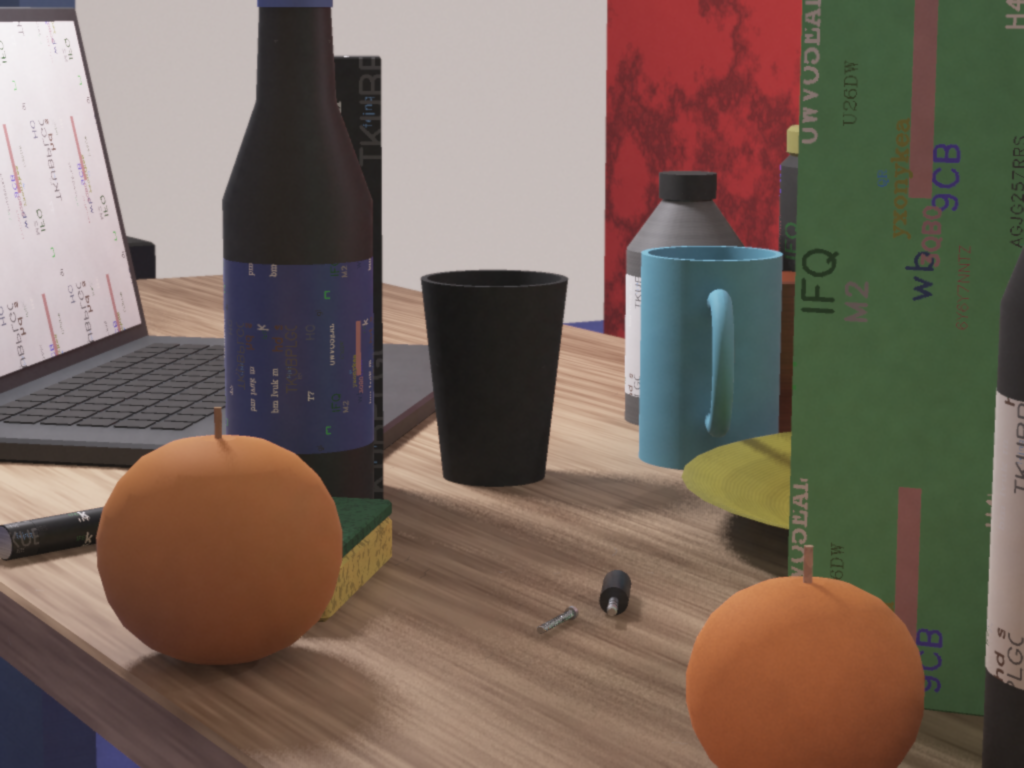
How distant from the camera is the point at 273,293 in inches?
34.40

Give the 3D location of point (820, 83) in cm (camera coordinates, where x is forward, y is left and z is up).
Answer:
(67.5, -9.3, 9.1)

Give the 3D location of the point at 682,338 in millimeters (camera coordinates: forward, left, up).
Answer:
(1043, -79, 21)

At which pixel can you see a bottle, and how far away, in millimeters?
(300, 261), 871 millimeters

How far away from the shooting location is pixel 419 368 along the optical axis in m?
1.27

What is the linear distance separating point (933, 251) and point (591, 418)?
0.53 meters

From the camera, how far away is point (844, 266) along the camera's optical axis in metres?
0.68

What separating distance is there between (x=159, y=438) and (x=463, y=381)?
159 millimetres

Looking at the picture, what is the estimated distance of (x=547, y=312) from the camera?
1003mm

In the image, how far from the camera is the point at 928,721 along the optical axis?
0.68m

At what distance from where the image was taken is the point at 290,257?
87.1 cm

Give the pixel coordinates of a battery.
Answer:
(49, 534)

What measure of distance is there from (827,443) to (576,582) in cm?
18.0

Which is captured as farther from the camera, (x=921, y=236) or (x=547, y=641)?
(x=547, y=641)

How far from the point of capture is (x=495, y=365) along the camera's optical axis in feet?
3.28

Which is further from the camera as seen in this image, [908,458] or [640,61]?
[640,61]

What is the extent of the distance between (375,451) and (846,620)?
41.4cm

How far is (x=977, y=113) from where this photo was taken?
0.66m

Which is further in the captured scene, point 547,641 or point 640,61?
point 640,61
